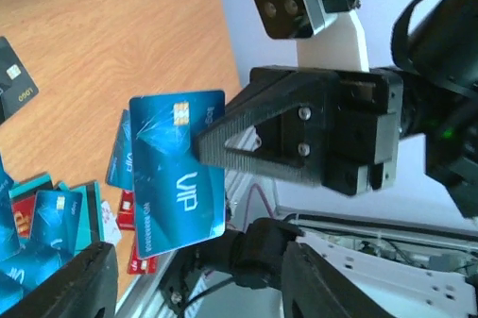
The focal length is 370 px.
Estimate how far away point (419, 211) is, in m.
0.729
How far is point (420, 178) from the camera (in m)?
0.687
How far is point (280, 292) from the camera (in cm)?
88.9
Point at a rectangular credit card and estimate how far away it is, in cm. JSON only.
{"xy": [179, 192], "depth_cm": 19.3}
